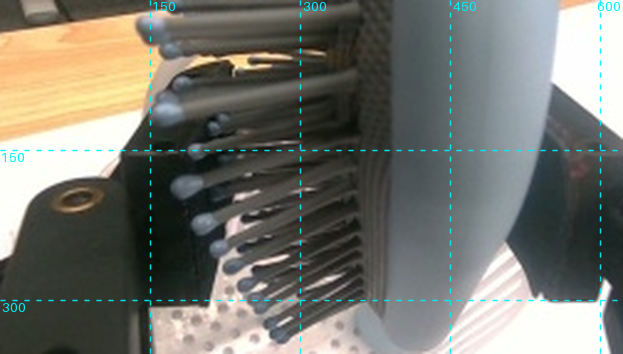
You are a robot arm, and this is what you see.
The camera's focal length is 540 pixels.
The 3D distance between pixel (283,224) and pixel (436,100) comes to four centimetres.
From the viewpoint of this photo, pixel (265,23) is seven centimetres away.
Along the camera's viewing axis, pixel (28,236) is seven centimetres out.
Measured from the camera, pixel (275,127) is eight centimetres away.
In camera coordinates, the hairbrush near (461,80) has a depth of six centimetres.
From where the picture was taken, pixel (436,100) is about six centimetres away.
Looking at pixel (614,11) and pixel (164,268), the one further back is pixel (614,11).
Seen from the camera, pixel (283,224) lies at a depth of nine centimetres.
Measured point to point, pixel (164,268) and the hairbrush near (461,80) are six centimetres apart.
